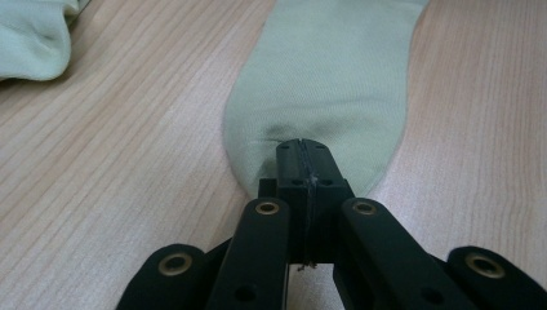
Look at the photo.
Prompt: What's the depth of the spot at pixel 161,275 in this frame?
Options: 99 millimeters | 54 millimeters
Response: 54 millimeters

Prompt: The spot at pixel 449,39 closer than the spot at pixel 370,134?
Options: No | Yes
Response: No

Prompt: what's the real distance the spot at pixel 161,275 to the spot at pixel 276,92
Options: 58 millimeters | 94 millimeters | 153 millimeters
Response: 94 millimeters

